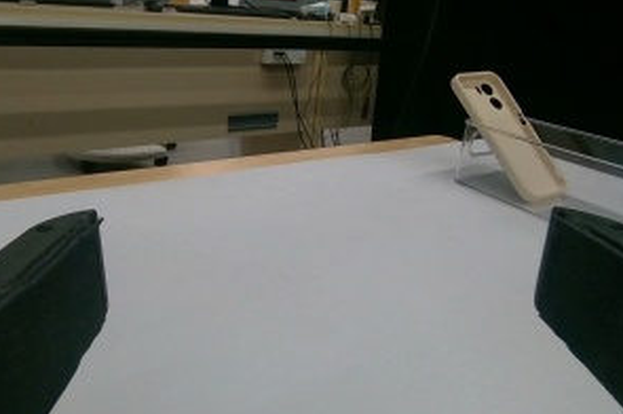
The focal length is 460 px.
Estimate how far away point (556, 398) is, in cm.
23.6
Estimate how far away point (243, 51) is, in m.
1.585
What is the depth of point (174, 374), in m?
0.234
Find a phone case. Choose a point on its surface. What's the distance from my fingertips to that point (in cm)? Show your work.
Where the fingertips would meet: pixel (310, 228), depth ≈ 11.4 cm
Phone case: pixel (486, 98), depth ≈ 54.6 cm
Ahead = object depth - fingertip depth = 54.6 - 11.4 = 43.2 cm
Right of the fingertips ≈ 24.8 cm
Down from the fingertips ≈ -12.8 cm
Distance = sqrt(ahead^2 + right^2 + down^2) = sqrt(43.2^2 + 24.8^2 + (-12.8)^2) = 51.4 cm
